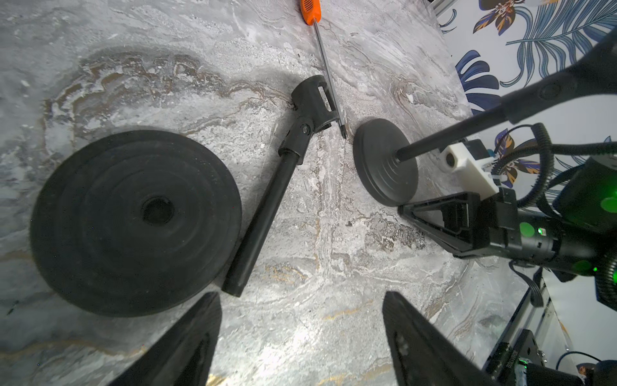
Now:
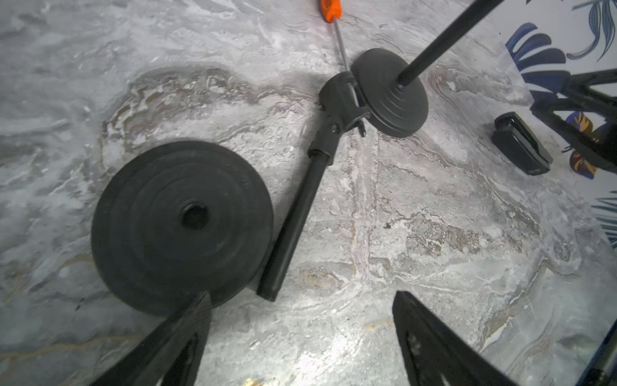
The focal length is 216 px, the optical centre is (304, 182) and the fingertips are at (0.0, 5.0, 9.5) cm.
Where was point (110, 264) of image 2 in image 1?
[54, 262]
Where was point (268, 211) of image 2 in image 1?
[237, 207]
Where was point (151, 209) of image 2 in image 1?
[108, 202]
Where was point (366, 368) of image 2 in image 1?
[324, 355]
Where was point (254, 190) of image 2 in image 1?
[223, 186]
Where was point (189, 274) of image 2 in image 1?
[150, 271]
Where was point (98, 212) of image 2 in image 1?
[40, 203]
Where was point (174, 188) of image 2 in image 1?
[136, 180]
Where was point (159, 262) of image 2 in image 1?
[115, 259]
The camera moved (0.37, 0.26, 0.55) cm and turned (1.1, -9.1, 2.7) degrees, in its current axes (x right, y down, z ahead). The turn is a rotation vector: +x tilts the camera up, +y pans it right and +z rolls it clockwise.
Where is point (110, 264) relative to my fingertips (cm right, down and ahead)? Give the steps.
Match in image 1: (54, 262)
Lens distortion: small
Corrected for the turn = (54, 262) rotated by (-1.1, 9.1, -2.7) degrees = (124, 264)
Parallax in x = 124 − 110 = 14 px
Pixels from centre = 124 − 304 = -180 px
Depth = (focal length × move right − pixels from centre × move ahead) ÷ parallax = (216 × 0.37 − (-180) × 0.55) ÷ 14 = (79.92 − (-99)) ÷ 14 = 178.92 ÷ 14 = 12.8 cm
Right of the camera ≈ -11.5 cm
Down from the camera ≈ 4.6 cm
Offset = (right, down, depth) − fingertips = (-11.5, 4.6, 12.8) − (0.0, 5.0, 9.5) = (-11.5, -0.4, 3.3) cm
Between the fingers? no
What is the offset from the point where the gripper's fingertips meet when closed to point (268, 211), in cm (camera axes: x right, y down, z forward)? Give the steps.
Match in image 1: (237, 207)
Lens distortion: small
Corrected for the turn = (237, 207) rotated by (-1.1, 9.1, -2.7) degrees = (274, 213)
Parallax in x = 274 − 268 = 6 px, too small to triangulate
Estimated depth ≈ 16.0 cm
Right of the camera ≈ -2.6 cm
Down from the camera ≈ 2.0 cm
Offset = (right, down, depth) − fingertips = (-2.6, 2.0, 16.0) − (0.0, 5.0, 9.5) = (-2.6, -3.0, 6.5) cm
Between the fingers? no
